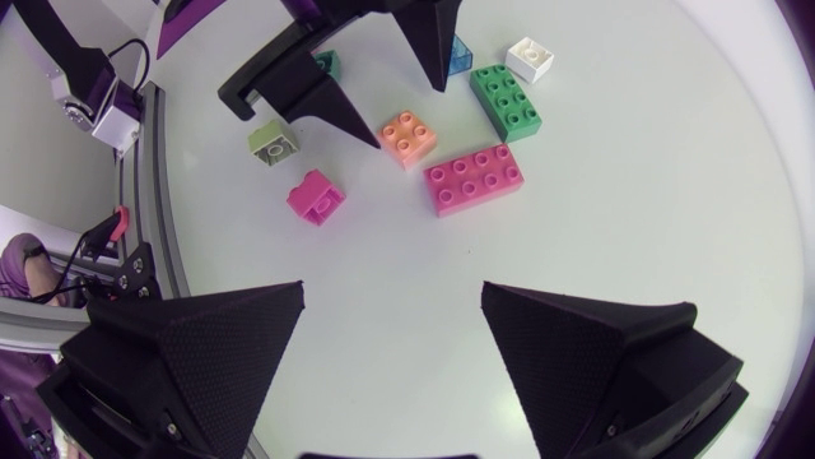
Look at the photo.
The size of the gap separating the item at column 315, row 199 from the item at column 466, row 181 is 6.0cm.
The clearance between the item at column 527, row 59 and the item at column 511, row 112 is 1.5cm.
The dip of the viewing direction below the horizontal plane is 77 degrees.
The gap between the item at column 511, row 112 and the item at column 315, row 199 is 12.2cm.
